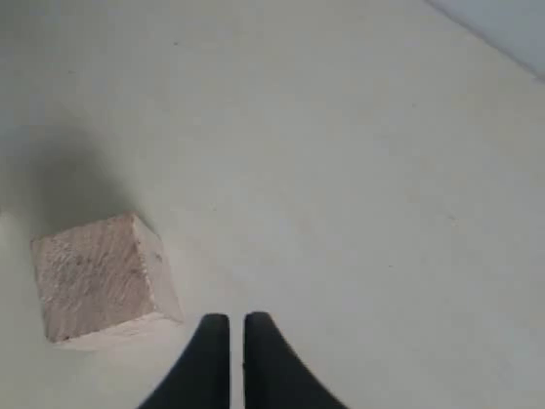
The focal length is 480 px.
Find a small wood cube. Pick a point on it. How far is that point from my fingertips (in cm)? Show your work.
Where the fingertips would meet: pixel (237, 351), depth: about 12.0 cm
Small wood cube: pixel (103, 273), depth: about 21.6 cm
Forward = object depth - fingertip depth = 21.6 - 12.0 = 9.6 cm
Right of the fingertips: about -5.9 cm
Down from the fingertips: about -0.8 cm
Total distance = sqrt(forward^2 + right^2 + down^2) = sqrt(9.6^2 + (-5.9)^2 + (-0.8)^2) = 11.3 cm
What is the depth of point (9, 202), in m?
0.291
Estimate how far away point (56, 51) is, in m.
0.326
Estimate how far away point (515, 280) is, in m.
0.239
